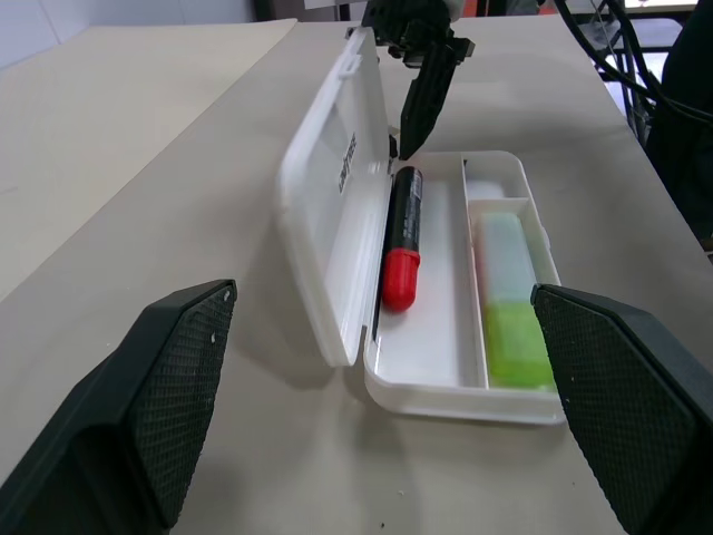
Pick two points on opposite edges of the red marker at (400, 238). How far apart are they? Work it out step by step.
Physical size ≈ 1.7 cm
Edge pixels: (385, 238), (418, 240)
Size in the image = √((418 − 385)² + (240 − 238)²) = 33 px
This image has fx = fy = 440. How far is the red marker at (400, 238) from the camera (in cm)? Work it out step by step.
Depth = focal length × physical size / size in the image = 440 × 1.7 / 33 = 22.7 cm
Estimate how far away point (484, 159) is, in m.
0.300
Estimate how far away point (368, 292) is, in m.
0.198
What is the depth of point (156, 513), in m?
0.065
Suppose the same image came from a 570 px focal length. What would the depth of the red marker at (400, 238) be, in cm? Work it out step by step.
Depth = focal length × physical size / size in the image = 570 × 1.7 / 33 = 29.4 cm
